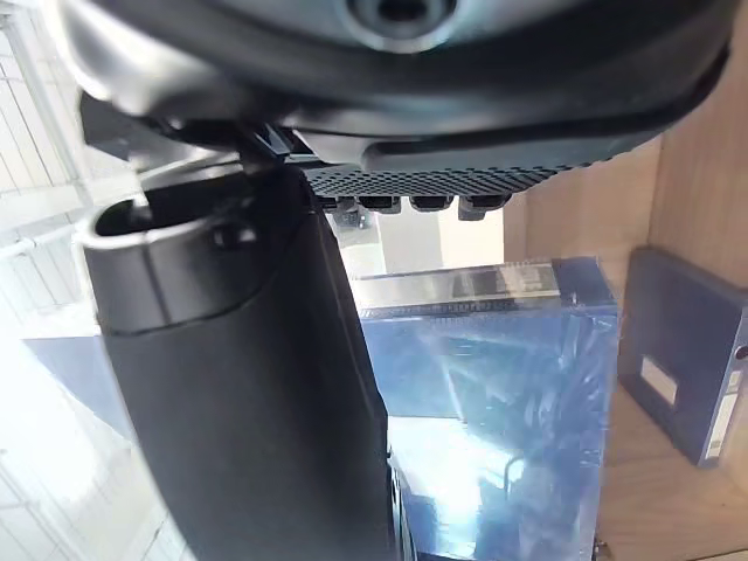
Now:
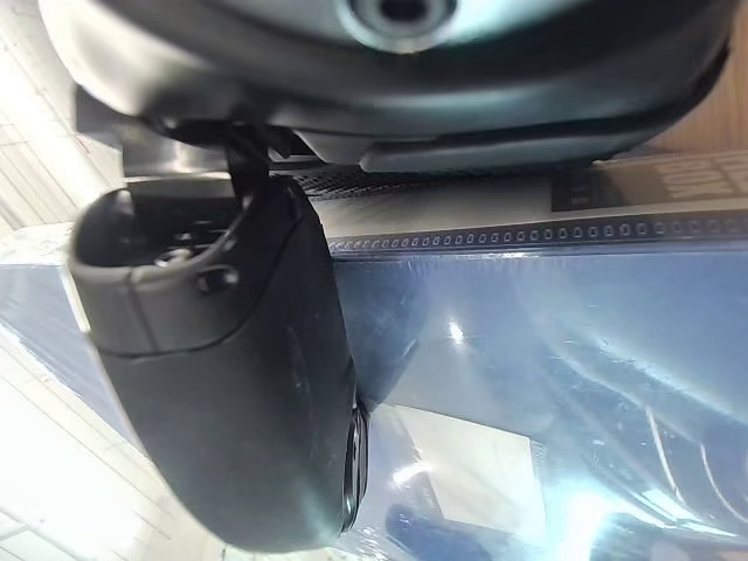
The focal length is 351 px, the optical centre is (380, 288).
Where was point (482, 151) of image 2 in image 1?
on the gripper
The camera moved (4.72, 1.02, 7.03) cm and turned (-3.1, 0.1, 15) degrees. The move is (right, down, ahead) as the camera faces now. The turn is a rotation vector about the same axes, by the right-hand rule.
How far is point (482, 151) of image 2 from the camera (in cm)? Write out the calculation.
In image 1: it moves with the camera, so can't triangulate
Depth by eye ≈ 6.4 cm
